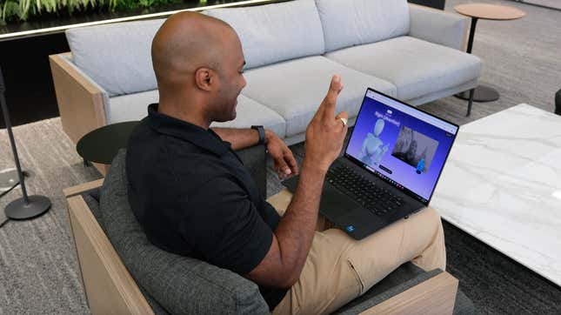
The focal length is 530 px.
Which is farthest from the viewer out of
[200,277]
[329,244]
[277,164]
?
[277,164]

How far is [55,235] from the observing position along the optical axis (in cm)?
229

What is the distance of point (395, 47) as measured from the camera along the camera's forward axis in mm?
3553

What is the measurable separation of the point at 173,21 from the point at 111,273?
1.83ft

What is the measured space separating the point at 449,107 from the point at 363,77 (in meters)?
0.95

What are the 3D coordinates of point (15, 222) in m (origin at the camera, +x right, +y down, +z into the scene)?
(-1.19, 0.29, 2.38)

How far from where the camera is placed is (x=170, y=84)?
1145 millimetres

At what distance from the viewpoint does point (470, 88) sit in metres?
3.49

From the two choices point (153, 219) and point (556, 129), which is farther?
point (556, 129)

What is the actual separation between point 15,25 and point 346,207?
2760 millimetres

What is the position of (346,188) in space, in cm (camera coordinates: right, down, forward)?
(22, 10, 174)

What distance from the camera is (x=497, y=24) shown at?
5.79 metres

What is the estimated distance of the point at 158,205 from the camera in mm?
1036

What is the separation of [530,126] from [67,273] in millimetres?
2112

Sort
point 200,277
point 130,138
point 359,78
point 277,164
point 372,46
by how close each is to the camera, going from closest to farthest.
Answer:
1. point 200,277
2. point 130,138
3. point 277,164
4. point 359,78
5. point 372,46

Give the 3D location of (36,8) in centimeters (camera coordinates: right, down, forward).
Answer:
(-162, -99, 351)

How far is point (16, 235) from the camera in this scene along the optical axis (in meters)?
2.29

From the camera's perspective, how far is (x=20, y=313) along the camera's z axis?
6.19 feet

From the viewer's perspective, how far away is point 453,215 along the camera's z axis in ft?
5.90

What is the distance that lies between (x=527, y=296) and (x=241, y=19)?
2071 millimetres

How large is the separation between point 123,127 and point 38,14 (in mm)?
1790

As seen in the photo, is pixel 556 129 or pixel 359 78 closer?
pixel 556 129

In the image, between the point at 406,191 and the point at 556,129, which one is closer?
the point at 406,191
